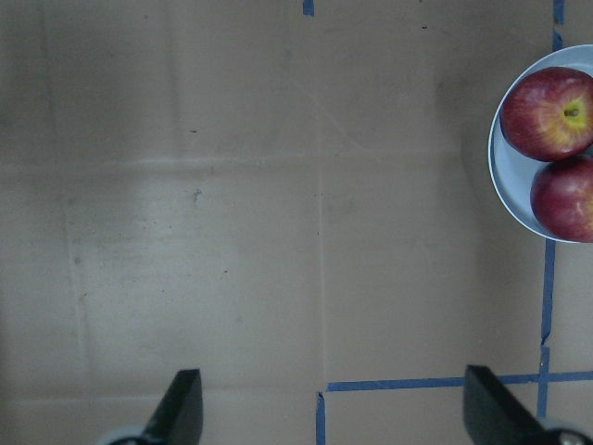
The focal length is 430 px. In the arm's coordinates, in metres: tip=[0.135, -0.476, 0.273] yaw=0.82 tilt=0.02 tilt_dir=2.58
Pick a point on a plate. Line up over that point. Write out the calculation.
Plate: at (513, 171)
Going straight down, the gripper lands at: (312, 259)
Error right in the image ≈ 0.194 m
Error up in the image ≈ 0.085 m
Image right, in the arm's axes = (cos(yaw), sin(yaw)) = (cos(0.82), sin(0.82)) = (0.682, 0.731)
Image up, in the arm's axes = (-sin(yaw), cos(yaw)) = (-0.731, 0.682)
Move = error right × image right + error up × image up = 0.194 × (0.682, 0.731) + 0.085 × (-0.731, 0.682) = (0.070, 0.200) m
Goal = tip + move = (0.135, -0.476) + (0.070, 0.200) = (0.205, -0.276) m
Length of the move = √(0.070² + 0.200²) = 0.212 m
Lined up before moving (within 0.02 m)? 0.212 ≥ 0.02, so no
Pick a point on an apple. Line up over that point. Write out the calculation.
Apple: at (547, 113)
Going straight down, the gripper lands at: (312, 259)
Error right in the image ≈ 0.190 m
Error up in the image ≈ 0.129 m
Image right, in the arm's axes = (cos(yaw), sin(yaw)) = (cos(0.82), sin(0.82)) = (0.682, 0.731)
Image up, in the arm's axes = (-sin(yaw), cos(yaw)) = (-0.731, 0.682)
Move = error right × image right + error up × image up = 0.190 × (0.682, 0.731) + 0.129 × (-0.731, 0.682) = (0.035, 0.227) m
Goal = tip + move = (0.135, -0.476) + (0.035, 0.227) = (0.170, -0.249) m
Length of the move = √(0.035² + 0.227²) = 0.230 m
Lined up before moving (within 0.02 m)? 0.230 ≥ 0.02, so no
